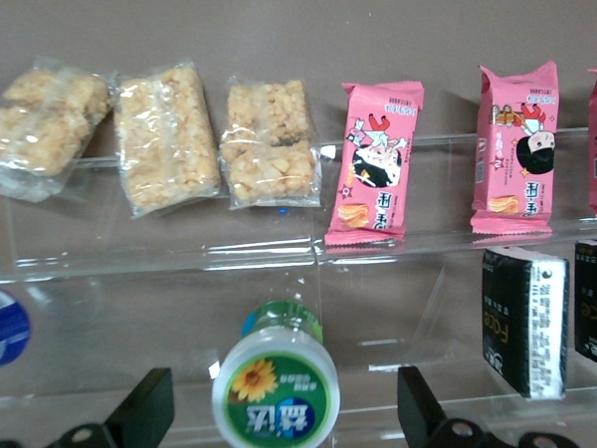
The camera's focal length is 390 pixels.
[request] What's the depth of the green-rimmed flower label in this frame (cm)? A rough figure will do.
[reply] 16
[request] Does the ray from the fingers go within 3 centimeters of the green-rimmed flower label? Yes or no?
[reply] Yes
